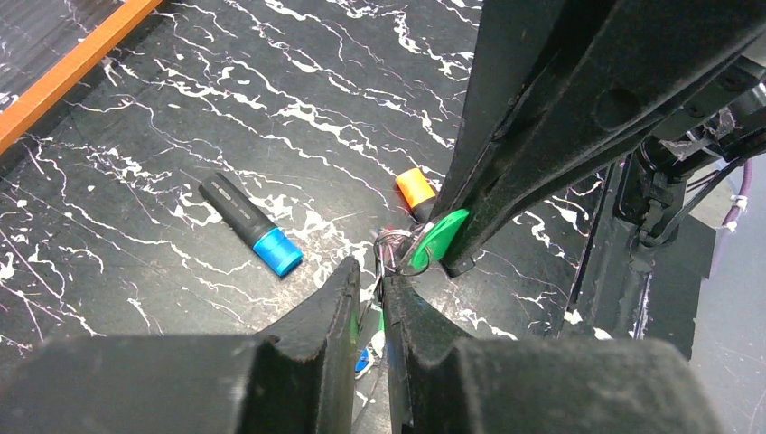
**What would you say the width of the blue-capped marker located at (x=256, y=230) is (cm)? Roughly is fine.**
3 cm

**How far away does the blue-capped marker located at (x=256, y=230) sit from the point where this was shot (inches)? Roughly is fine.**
12 in

